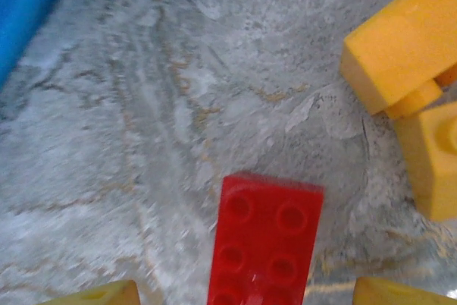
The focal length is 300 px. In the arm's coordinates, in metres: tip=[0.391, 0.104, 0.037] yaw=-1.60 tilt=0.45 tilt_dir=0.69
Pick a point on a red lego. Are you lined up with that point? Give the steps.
Red lego: pixel (264, 265)
Where the gripper would land: (249, 289)
Offset right in the image: about 0.006 m
Offset up in the image: about 0.008 m
Image right, in the arm's axes = (cos(yaw), sin(yaw)) = (cos(-1.60), sin(-1.60)) = (-0.029, -1.000)
Image up, in the arm's axes = (-sin(yaw), cos(yaw)) = (1.000, -0.029)
Move = offset right * image right + offset up * image up = 0.006 * (-0.029, -1.000) + 0.008 * (1.000, -0.029) = (0.008, -0.006) m
Goal = tip + move = (0.391, 0.104) + (0.008, -0.006) = (0.399, 0.098) m
Length of the move = sqrt(0.008^2 + (-0.006)^2) = 0.010 m
Lined up (within 0.02 m)? 0.010 < 0.02, so yes
